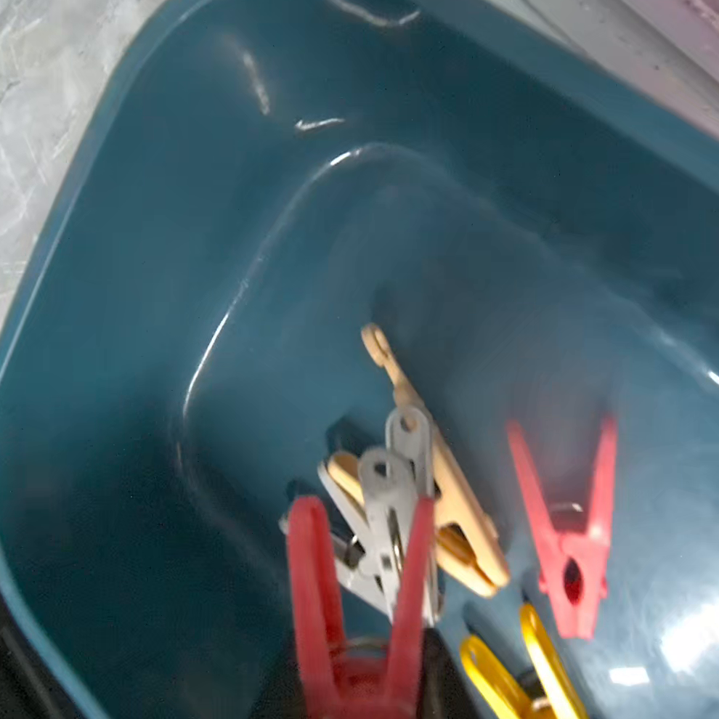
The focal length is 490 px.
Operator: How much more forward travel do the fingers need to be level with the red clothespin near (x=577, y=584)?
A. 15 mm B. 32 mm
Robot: B
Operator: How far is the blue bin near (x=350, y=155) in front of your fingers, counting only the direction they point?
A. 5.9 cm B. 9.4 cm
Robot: B
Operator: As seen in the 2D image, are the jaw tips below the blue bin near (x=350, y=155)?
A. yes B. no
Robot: A
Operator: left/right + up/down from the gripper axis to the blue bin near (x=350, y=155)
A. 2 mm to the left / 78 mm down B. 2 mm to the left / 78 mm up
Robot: B
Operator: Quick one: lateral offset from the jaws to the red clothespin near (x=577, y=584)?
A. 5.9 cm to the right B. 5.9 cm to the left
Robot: A
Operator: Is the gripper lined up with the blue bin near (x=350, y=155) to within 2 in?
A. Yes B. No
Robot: B
